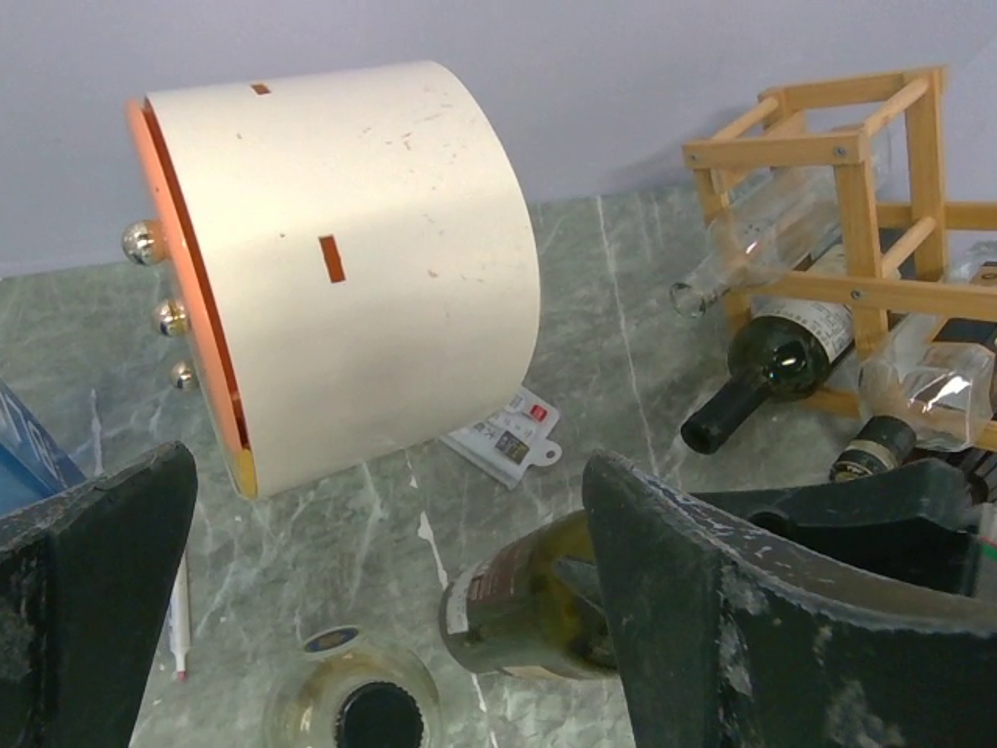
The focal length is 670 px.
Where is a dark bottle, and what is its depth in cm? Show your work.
Location: (789, 346)
Opposite edges: (730, 342), (792, 399)
Size in pixels = √((792 - 730)² + (399 - 342)²) = 84 px
True size ≈ 6.2 cm
Distance from the camera = focal length · true size / size in pixels = 670 · 6.2 / 84 = 49.5 cm
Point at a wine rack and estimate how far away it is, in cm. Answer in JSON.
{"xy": [762, 141], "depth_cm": 46.0}
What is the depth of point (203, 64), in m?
0.45
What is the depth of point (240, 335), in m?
0.30
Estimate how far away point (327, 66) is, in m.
0.48
